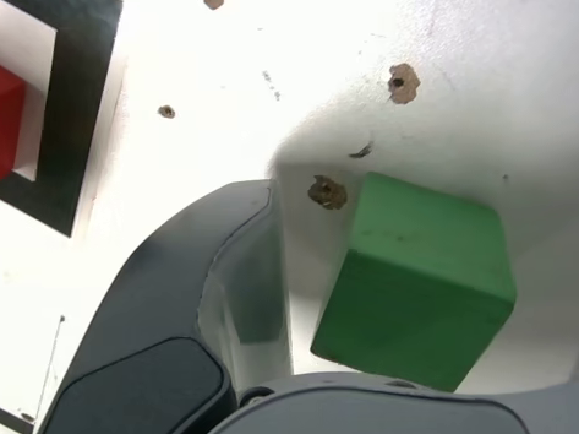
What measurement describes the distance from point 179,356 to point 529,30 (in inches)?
4.21

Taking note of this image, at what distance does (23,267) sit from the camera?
20.6cm

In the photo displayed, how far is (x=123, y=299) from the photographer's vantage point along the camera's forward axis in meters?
0.083

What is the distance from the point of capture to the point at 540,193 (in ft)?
0.441

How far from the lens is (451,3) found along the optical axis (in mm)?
115

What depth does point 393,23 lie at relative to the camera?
0.395 feet

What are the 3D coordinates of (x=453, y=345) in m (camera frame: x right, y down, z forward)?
(0.040, 0.031, 0.117)

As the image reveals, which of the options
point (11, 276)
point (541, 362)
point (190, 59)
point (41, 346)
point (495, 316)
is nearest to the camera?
point (495, 316)

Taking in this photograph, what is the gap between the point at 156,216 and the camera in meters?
0.172

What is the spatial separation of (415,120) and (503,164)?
0.027 meters

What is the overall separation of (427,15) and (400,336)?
0.079 m

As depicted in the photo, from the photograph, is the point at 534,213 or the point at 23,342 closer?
the point at 534,213

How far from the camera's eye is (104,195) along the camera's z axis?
0.173 metres

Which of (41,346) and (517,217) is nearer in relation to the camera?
(517,217)

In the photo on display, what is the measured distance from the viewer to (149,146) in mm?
157

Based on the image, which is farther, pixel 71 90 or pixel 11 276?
pixel 11 276

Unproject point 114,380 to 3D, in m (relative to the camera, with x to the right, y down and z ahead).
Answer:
(-0.026, 0.024, 0.068)

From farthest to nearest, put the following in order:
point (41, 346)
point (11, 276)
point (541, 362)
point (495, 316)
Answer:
1. point (41, 346)
2. point (11, 276)
3. point (541, 362)
4. point (495, 316)

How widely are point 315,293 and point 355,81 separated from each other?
0.078 metres

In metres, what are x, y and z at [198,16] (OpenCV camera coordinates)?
(-0.025, -0.055, 0.131)

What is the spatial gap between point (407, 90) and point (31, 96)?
121 millimetres

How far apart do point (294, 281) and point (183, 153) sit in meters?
0.060

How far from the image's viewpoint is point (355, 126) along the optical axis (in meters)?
0.137
